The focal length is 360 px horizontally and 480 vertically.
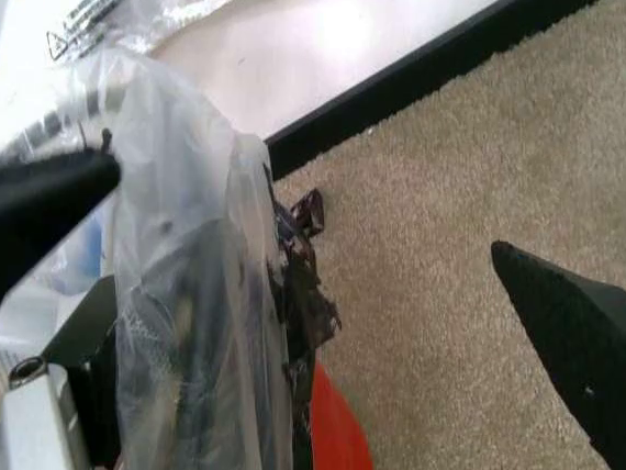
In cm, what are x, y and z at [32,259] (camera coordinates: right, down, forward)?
(-6.2, 0.4, 7.6)

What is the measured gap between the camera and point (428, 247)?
0.367 metres

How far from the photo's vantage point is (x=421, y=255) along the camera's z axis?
36.7 centimetres

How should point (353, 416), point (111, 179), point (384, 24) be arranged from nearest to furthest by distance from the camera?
point (111, 179), point (353, 416), point (384, 24)

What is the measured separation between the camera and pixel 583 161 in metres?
0.334

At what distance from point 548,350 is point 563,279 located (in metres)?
0.015

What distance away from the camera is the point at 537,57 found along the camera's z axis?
0.392 meters

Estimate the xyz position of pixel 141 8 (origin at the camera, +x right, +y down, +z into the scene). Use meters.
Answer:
(-0.152, -0.151, 0.313)

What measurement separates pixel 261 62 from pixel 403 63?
15.9 cm

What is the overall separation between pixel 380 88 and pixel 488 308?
0.218 metres

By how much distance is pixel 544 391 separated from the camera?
0.926ft

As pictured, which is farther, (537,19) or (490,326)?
(537,19)

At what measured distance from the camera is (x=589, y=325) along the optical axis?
8.3 centimetres

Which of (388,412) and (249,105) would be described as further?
(249,105)

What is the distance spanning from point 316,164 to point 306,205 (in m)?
0.050

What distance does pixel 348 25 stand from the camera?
14.85 inches

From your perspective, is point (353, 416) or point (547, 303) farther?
point (353, 416)

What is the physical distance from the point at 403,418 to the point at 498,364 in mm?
87

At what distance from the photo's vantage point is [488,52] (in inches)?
16.04

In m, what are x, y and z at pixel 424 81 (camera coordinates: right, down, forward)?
(0.130, -0.134, 0.421)

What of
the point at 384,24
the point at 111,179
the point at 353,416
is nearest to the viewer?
the point at 111,179

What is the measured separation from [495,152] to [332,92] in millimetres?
184

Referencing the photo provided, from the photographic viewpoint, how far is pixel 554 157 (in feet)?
1.137
